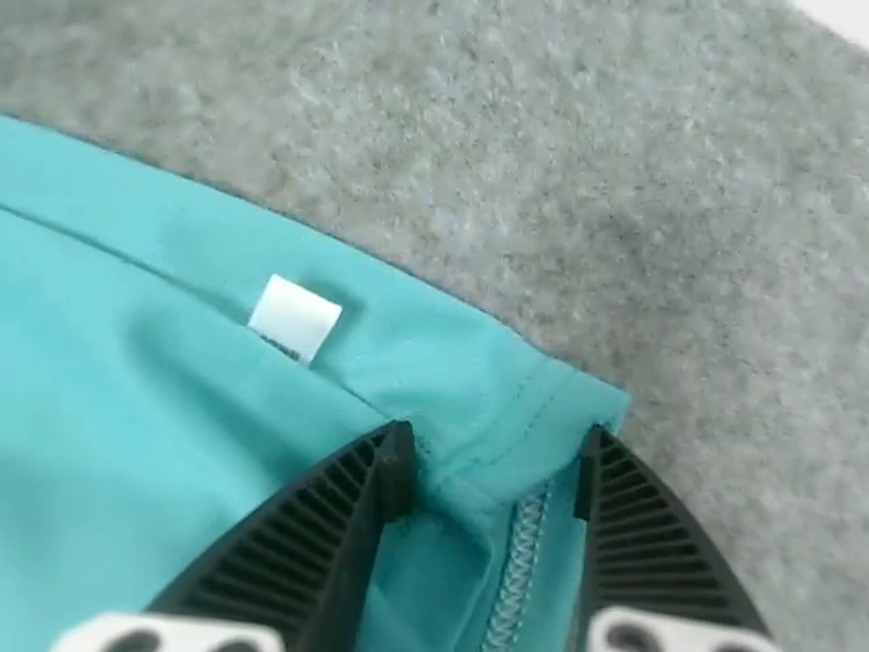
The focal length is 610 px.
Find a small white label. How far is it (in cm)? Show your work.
Position in the image: (295, 319)
Edges: (278, 348), (308, 290)
Size in the image = sqrt((308 - 278)**2 + (348 - 290)**2) = 65 px
True size ~ 1.3 cm
Distance = focal length * true size / size in the image = 610 * 1.3 / 65 = 12.2 cm
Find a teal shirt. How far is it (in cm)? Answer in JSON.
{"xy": [151, 409], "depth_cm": 11.8}
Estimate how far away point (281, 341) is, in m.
0.123
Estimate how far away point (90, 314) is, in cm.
11.8
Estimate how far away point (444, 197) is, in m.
0.142
